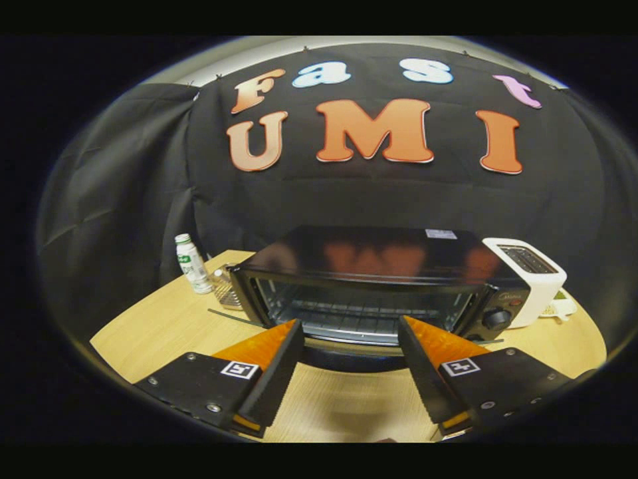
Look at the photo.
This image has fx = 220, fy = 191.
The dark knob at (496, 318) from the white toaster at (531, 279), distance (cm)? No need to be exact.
about 13 cm
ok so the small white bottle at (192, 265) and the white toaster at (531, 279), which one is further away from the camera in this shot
the small white bottle
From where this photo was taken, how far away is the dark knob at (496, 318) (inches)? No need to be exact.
about 6 in
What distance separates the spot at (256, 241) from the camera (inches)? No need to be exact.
about 39 in
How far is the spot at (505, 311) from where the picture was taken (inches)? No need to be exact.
about 6 in
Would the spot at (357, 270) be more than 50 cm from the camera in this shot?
no
